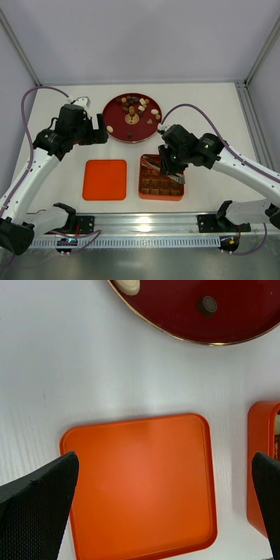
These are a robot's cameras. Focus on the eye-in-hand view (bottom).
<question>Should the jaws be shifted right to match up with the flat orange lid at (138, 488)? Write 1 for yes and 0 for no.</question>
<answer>0</answer>
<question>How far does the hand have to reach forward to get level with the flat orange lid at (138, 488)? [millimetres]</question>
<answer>About 88 mm.</answer>
